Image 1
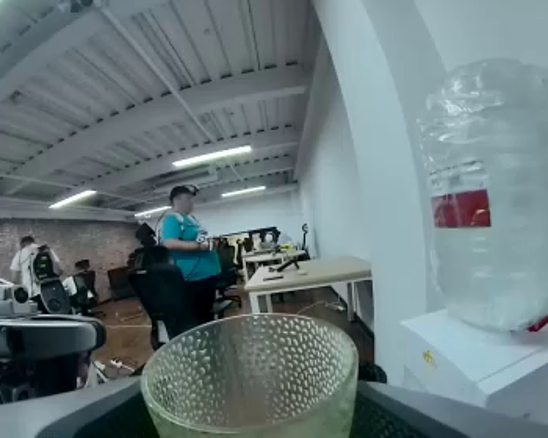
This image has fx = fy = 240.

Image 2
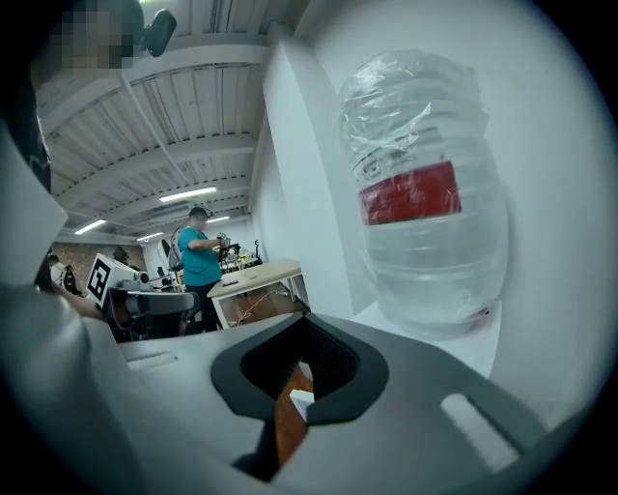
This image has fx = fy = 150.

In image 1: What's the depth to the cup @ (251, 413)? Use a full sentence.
The cup @ (251, 413) lies at roughly 3.4in from the camera.
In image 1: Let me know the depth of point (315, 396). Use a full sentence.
Seen from the camera, point (315, 396) lies at a depth of 3.3in.
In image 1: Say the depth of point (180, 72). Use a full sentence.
From where the picture was taken, point (180, 72) is about 99.4in away.
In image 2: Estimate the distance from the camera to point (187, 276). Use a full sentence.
Point (187, 276) is at a depth of 52.4in.
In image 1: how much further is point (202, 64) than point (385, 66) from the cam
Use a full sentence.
The range offset of point (202, 64) beyond point (385, 66) is 66.4in.
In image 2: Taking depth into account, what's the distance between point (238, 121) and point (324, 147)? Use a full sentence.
Between point (238, 121) and point (324, 147), the distance is 93.7in.
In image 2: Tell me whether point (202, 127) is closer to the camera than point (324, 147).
No.
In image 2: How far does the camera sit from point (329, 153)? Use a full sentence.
Measured from the camera, point (329, 153) is 22.5in away.
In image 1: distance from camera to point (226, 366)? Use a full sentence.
The camera's distance to point (226, 366) comes out to 3.6in.
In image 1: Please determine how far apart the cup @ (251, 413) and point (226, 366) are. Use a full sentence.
distance from the cup @ (251, 413) to point (226, 366) is roughly 1.1in
